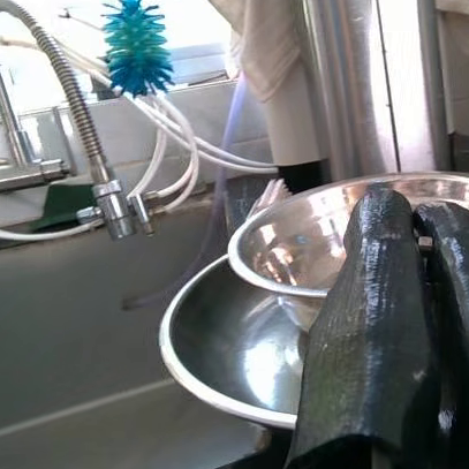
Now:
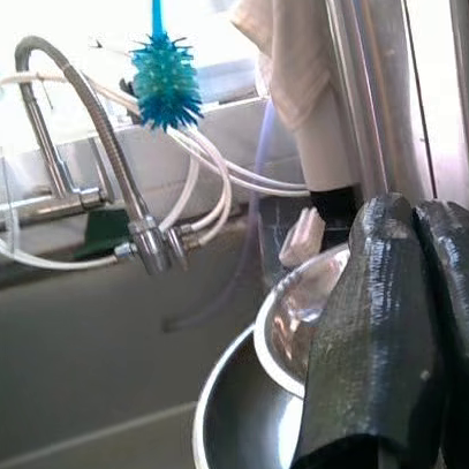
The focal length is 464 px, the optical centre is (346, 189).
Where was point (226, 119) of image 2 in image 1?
[195, 100]
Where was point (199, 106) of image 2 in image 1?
[170, 74]
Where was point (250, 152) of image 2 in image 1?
[218, 132]
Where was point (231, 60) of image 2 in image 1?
[201, 43]
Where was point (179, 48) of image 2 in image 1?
[151, 17]
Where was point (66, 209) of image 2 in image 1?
[25, 179]
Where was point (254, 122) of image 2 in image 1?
[223, 103]
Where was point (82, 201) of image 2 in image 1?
[42, 171]
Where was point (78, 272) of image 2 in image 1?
[37, 243]
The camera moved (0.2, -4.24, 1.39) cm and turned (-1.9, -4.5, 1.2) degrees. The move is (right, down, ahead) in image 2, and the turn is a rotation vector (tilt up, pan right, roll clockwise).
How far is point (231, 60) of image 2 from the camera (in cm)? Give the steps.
Match in image 1: (201, 43)
Lens distortion: small
Without the rotation = (201, 43) rotated by (1.9, 4.5, -1.2) degrees = (236, 32)
Disparity in y = 32 - 60 = -28 px
Pixels from centre = 32 - 189 = -157 px
Depth = (focal length · move down - pixels from centre · move ahead) / disparity = (464 · (-4.24) - (-157) · 1.39) / (-28) = (-1967.36 - (-218.23)) / (-28) = -1749.13 / (-28) = 62.5 cm
